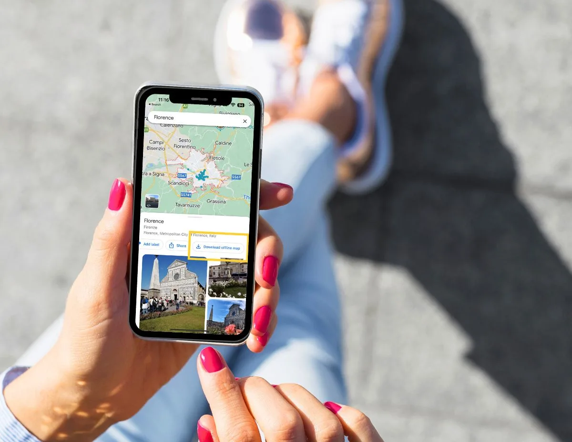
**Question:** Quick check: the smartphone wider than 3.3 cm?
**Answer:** yes

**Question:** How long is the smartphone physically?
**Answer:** about 14.3 cm

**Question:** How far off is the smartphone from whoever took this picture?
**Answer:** about 43.1 cm

